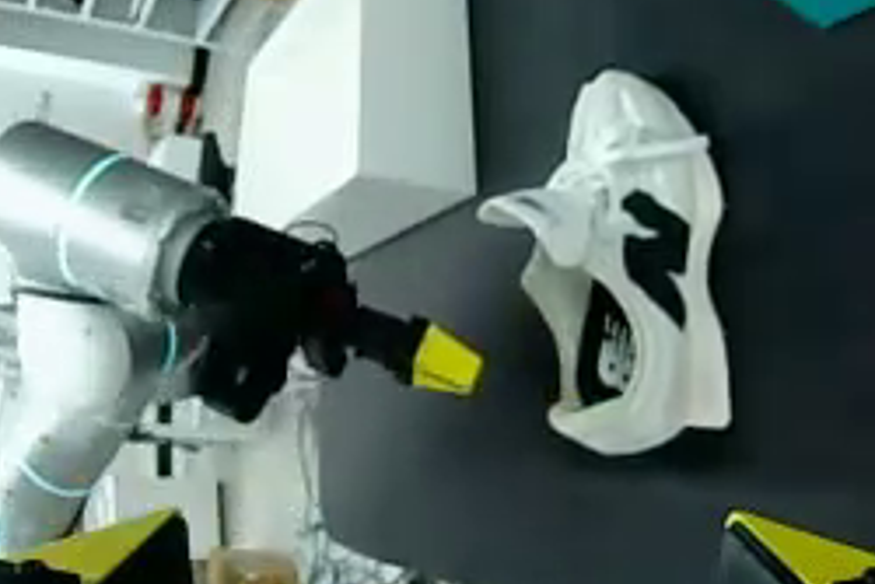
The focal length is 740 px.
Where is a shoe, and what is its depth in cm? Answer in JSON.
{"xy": [624, 298], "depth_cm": 46.9}
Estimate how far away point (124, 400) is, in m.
0.487
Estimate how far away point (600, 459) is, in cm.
58.2
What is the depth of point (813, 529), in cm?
41.4
